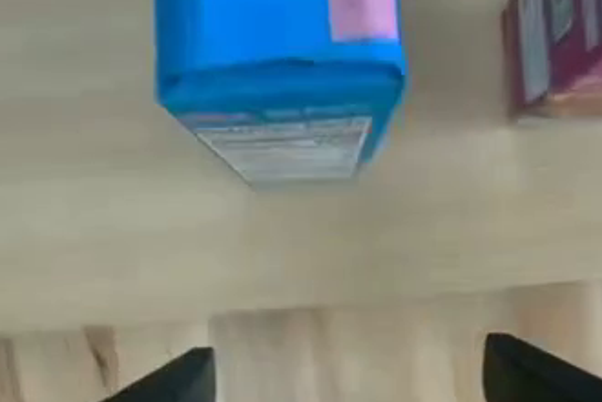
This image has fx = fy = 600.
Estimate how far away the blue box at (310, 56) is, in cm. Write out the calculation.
Real size: about 4.2 cm
Endpoints: (155, 56), (404, 56)
Size in pixels = 404 - 155 = 249 px
Distance from the camera = focal length * real size / size in pixels = 600 * 4.2 / 249 = 10.1 cm
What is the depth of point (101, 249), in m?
0.223
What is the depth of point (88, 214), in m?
0.223
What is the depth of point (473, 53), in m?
0.217
